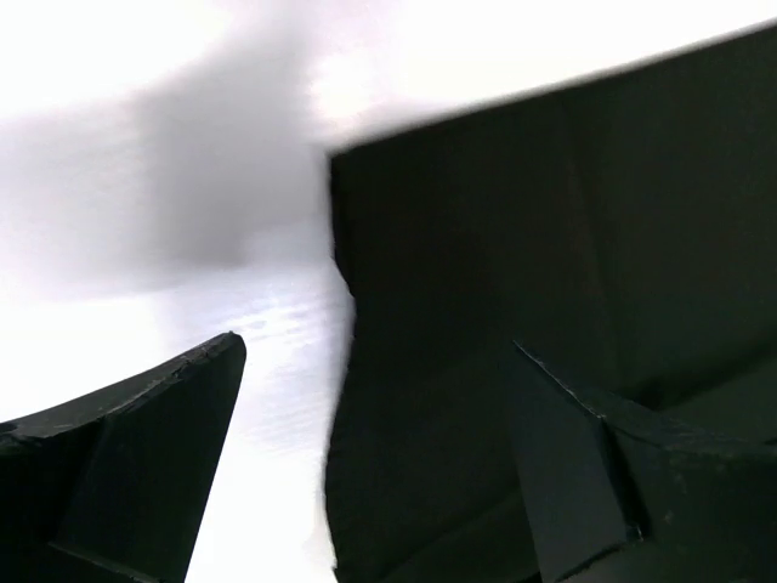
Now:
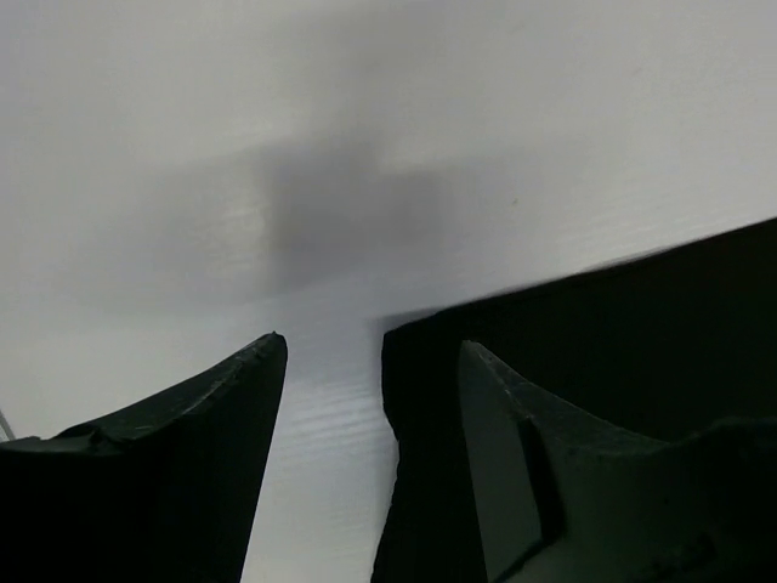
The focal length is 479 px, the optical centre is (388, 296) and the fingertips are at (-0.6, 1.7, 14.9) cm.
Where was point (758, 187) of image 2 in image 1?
out of view
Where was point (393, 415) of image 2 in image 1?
[346, 266]
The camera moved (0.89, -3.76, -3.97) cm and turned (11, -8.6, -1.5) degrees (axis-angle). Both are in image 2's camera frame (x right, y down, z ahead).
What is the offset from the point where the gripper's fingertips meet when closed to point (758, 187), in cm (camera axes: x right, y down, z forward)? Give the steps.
Match in image 1: out of view, so can't triangulate
Depth ≈ 19.8 cm
Right of the camera ≈ 15.5 cm
Down from the camera ≈ -4.5 cm
From the fingertips = (right, down, depth) - fingertips = (15.5, -4.5, 19.8) - (-0.6, 1.7, 14.9) = (16.1, -6.2, 4.9) cm
Between the fingers? no
